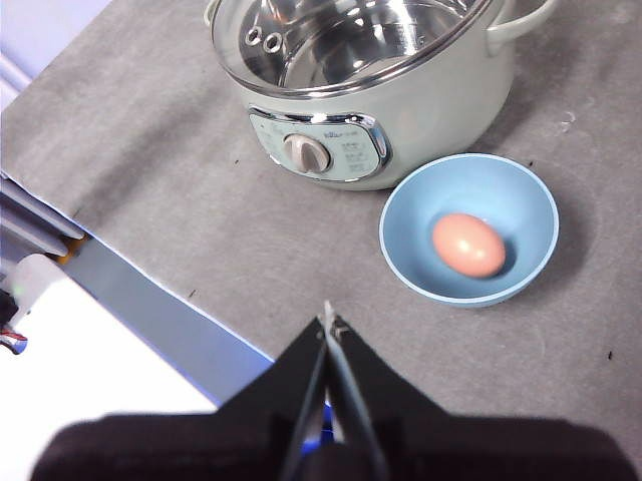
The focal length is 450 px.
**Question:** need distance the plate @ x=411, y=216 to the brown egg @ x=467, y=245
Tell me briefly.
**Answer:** I'd say 0.053m.

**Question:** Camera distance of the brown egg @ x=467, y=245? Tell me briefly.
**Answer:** The brown egg @ x=467, y=245 sits about 0.330m away.

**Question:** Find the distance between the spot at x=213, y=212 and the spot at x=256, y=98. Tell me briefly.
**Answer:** Close to 0.169m.

